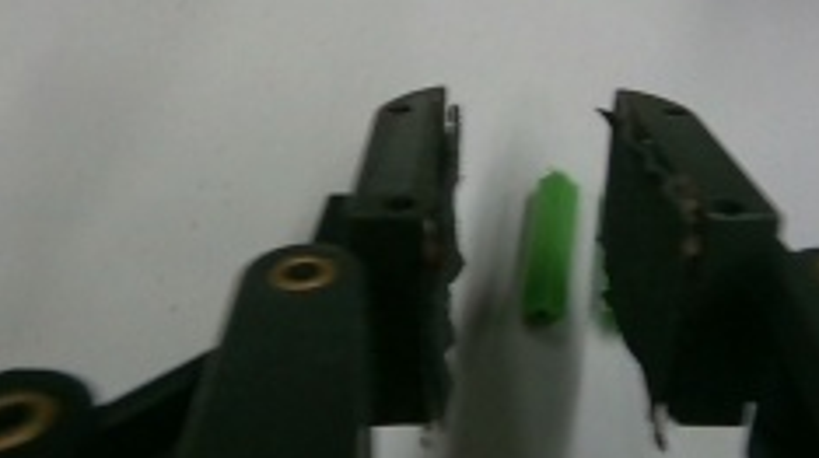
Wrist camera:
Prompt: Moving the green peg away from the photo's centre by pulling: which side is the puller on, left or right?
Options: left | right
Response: right

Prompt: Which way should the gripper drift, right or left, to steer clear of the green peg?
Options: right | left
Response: left

